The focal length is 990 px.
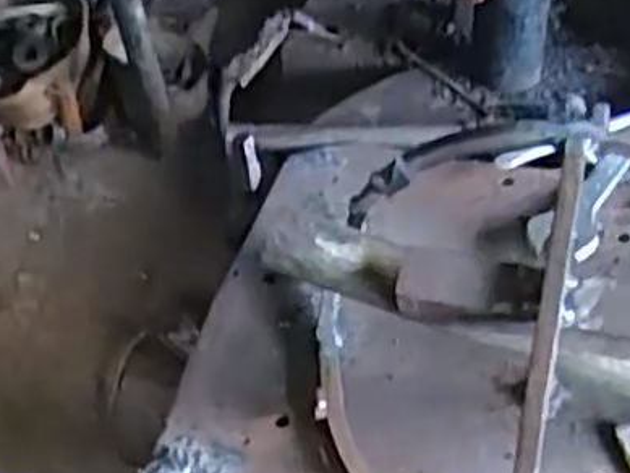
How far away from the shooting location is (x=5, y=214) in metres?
1.697

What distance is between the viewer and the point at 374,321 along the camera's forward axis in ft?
1.781

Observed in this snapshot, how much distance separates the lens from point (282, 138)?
66.6cm

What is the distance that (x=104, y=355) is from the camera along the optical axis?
1568mm

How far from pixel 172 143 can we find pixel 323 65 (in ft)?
3.270

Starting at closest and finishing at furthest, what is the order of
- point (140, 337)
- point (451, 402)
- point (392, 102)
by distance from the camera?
point (451, 402) → point (392, 102) → point (140, 337)

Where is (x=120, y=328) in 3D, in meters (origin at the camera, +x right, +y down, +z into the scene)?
(-0.310, 0.147, 1.582)

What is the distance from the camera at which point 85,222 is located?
1.703 meters

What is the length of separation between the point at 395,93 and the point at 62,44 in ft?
3.914

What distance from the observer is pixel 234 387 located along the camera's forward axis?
528 millimetres

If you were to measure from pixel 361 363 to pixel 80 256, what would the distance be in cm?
121.3

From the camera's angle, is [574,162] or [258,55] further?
[258,55]

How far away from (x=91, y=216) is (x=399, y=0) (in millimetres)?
999

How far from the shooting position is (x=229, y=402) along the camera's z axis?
1.711 ft

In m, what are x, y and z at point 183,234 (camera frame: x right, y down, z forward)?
(-0.214, -0.003, 1.629)

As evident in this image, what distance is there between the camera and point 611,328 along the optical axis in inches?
16.68

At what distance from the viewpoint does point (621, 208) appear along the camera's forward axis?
23.60 inches

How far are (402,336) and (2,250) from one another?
127.7cm

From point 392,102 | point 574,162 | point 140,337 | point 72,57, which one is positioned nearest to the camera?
point 574,162

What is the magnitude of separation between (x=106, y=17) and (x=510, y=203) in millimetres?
1350

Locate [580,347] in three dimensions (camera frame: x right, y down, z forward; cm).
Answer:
(12.0, 5.0, 44.3)

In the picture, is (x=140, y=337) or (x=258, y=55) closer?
(x=258, y=55)

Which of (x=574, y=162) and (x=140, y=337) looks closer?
(x=574, y=162)
